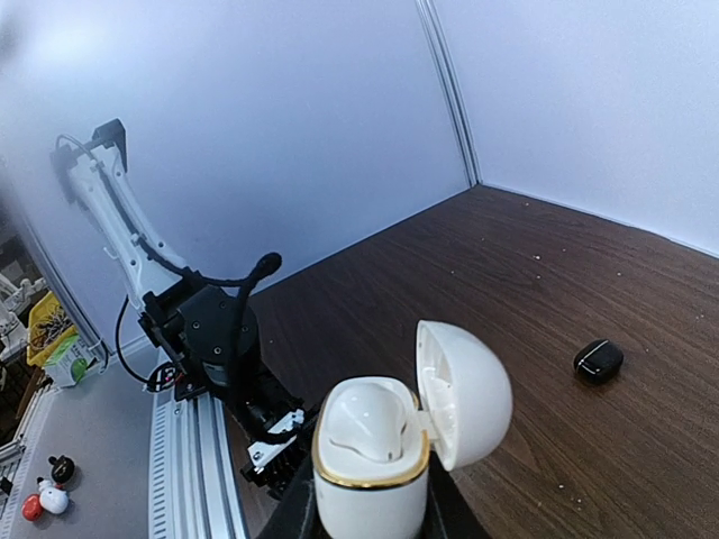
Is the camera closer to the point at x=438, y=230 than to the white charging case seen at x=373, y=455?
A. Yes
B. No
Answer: B
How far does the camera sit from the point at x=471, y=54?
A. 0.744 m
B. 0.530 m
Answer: A
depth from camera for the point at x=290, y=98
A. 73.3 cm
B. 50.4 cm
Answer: A
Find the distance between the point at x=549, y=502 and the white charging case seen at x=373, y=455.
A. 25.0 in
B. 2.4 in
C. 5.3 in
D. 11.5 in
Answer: D
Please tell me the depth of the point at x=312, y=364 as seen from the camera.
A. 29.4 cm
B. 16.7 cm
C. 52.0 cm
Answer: C
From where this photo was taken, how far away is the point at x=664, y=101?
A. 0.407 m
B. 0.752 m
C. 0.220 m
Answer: A
